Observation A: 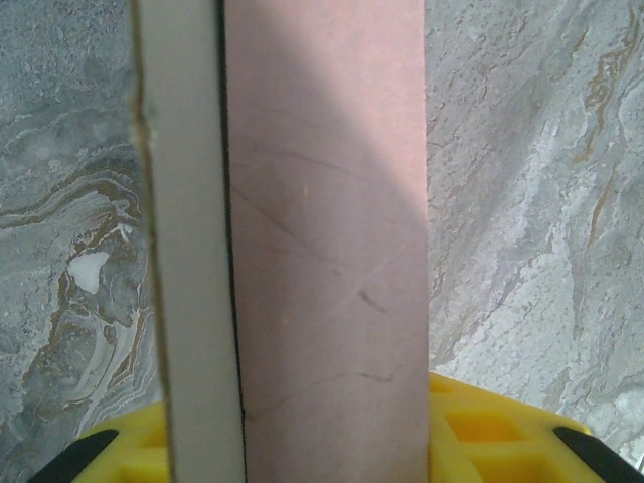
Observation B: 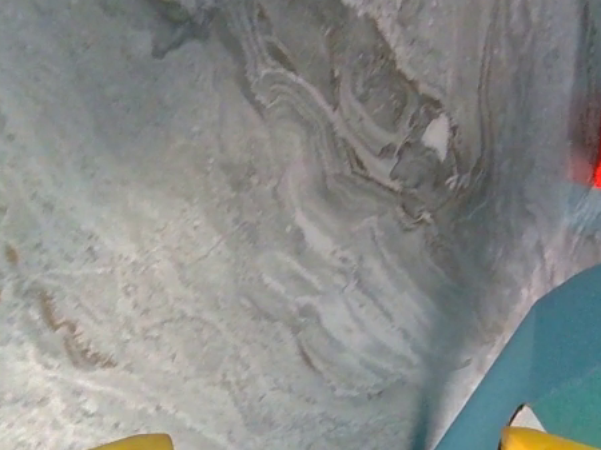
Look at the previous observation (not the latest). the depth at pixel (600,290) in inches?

7.5

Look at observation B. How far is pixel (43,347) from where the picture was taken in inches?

5.5

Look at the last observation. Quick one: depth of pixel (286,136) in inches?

7.0

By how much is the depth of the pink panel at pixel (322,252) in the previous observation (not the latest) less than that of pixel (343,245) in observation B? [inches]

6.2

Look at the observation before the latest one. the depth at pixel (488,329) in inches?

7.6

